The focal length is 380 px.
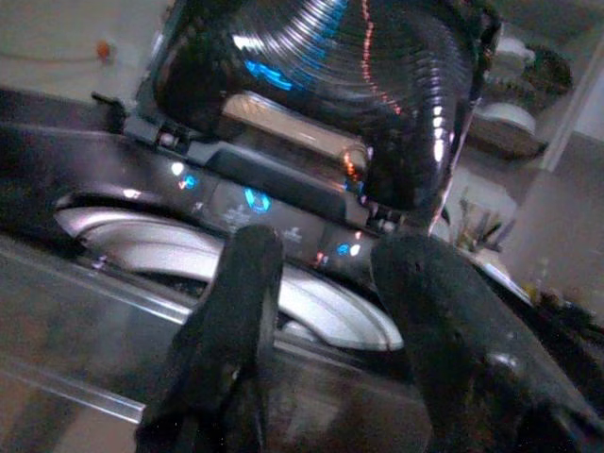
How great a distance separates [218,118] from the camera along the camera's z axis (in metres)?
0.505

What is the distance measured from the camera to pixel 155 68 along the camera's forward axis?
0.485 meters

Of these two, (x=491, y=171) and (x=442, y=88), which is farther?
(x=491, y=171)

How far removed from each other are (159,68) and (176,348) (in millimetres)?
497

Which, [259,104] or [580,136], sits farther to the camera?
[580,136]

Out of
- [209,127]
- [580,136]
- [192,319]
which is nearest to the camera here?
[192,319]

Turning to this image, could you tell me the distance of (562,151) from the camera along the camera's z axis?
101.4cm

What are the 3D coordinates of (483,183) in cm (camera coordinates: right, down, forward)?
(53.5, -11.4, 112.5)

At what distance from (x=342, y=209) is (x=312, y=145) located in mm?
98

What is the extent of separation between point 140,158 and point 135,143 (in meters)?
0.019

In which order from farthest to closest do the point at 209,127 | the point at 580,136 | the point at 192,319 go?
the point at 580,136 > the point at 209,127 > the point at 192,319

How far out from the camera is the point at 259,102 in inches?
20.21

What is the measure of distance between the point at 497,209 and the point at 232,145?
91.7 centimetres

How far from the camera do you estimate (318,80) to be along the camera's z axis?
520 millimetres

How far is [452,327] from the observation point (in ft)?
0.212

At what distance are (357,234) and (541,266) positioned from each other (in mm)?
895

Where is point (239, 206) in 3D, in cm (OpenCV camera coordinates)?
(-8.4, -2.1, 51.3)

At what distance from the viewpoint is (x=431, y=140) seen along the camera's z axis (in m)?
0.535

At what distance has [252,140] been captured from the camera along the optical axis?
51.9cm

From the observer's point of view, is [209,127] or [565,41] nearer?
[209,127]

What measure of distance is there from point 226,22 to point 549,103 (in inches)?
36.50

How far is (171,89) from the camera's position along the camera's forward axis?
0.482 metres

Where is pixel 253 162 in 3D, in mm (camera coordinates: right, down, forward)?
(-66, -80, 519)
